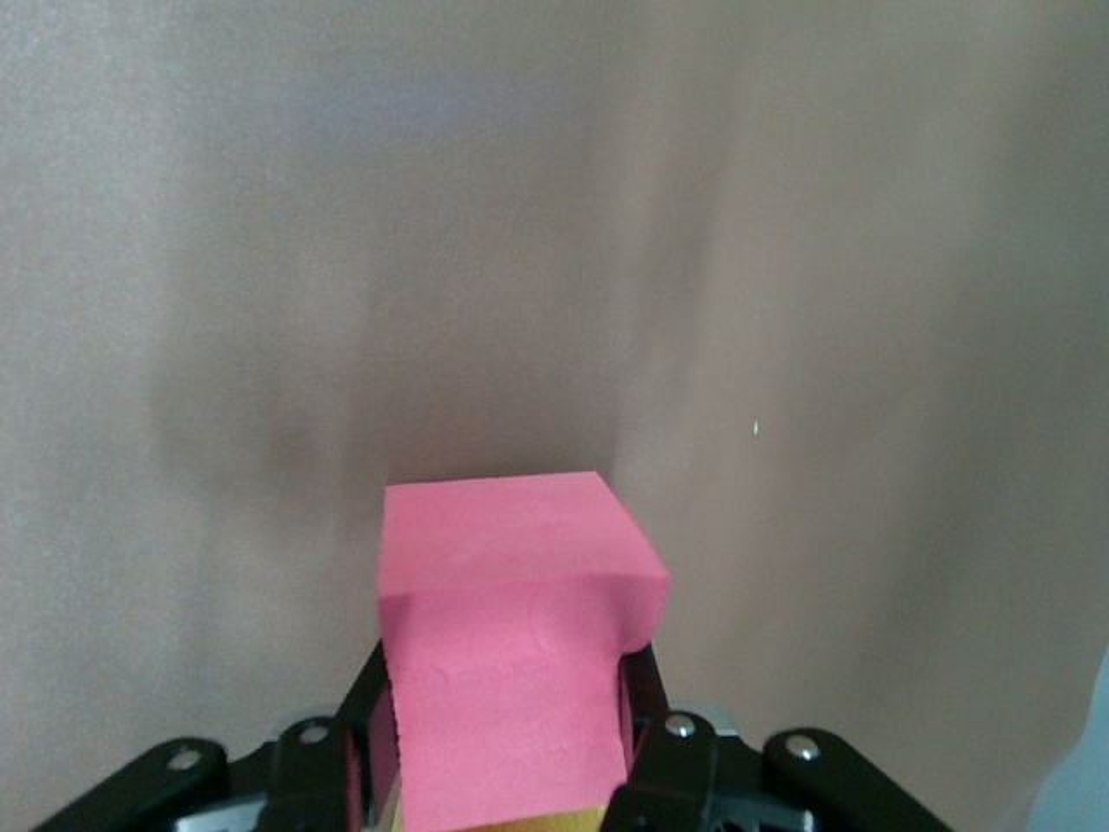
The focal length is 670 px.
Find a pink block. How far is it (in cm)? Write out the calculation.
Location: (522, 581)
Edge pixels: (389, 660), (648, 640)
Span in the image = sqrt((648 - 389)^2 + (660 - 640)^2) = 260 px
Actual span: about 5.1 cm
Depth = focal length * actual span / span in the image = 670 * 5.1 / 260 = 13.1 cm
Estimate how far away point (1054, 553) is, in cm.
35.3
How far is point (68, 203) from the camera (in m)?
0.136
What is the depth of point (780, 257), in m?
0.222
